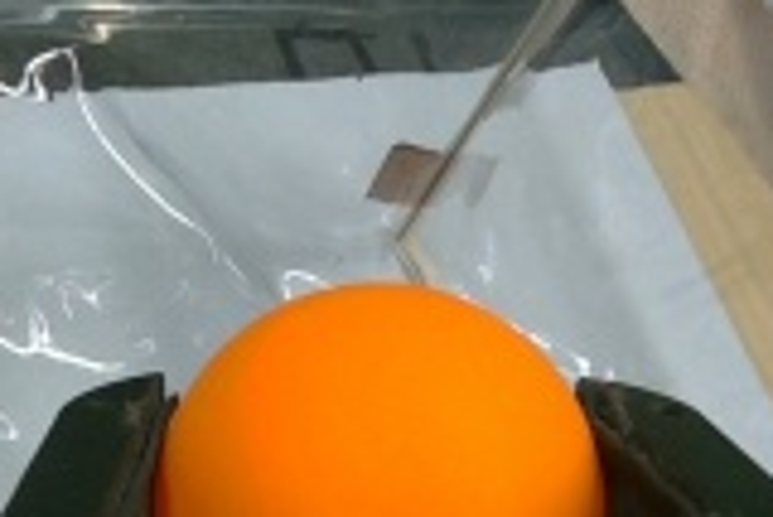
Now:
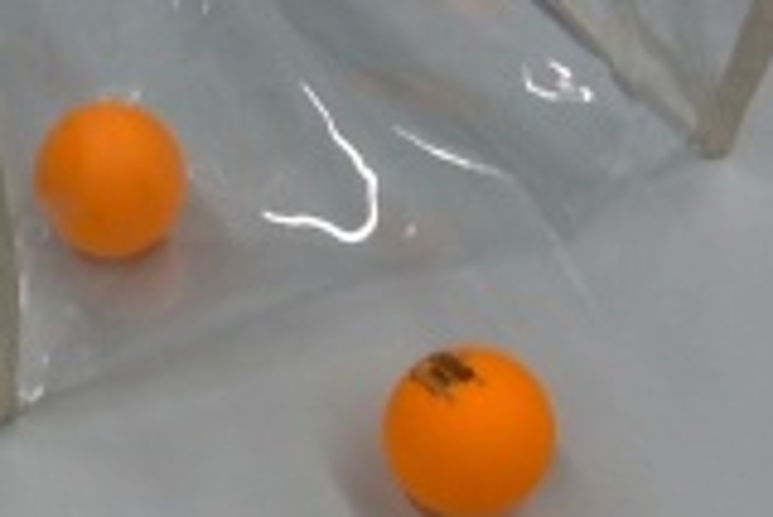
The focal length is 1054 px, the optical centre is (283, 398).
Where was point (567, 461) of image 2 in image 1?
out of view
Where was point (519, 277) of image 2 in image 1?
out of view
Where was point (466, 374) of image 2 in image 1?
out of view
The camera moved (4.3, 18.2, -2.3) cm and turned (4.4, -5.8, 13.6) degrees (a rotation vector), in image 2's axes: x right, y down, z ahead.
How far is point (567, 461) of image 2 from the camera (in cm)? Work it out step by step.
In image 1: out of view, so can't triangulate
Depth by eye ≈ 26.5 cm
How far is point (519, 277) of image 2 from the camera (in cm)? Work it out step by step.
In image 1: out of view, so can't triangulate
Depth by eye ≈ 29.6 cm
